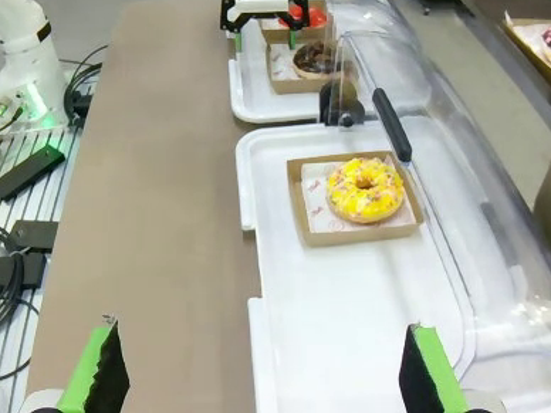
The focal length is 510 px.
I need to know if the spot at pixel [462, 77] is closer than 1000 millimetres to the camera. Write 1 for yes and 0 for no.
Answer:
0
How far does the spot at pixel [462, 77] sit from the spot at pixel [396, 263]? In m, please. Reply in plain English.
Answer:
The actual distance between the spot at pixel [396, 263] and the spot at pixel [462, 77] is close to 2.219 metres.
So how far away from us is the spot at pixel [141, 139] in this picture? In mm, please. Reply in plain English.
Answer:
In this image, the depth of the spot at pixel [141, 139] is roughly 754 millimetres.
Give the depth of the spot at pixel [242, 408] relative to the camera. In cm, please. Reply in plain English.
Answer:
The depth of the spot at pixel [242, 408] is 46.2 centimetres.
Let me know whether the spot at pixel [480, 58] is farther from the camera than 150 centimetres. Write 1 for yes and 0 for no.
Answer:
1
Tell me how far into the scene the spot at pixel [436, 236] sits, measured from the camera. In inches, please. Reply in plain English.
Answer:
The spot at pixel [436, 236] lies at roughly 14.2 inches from the camera.
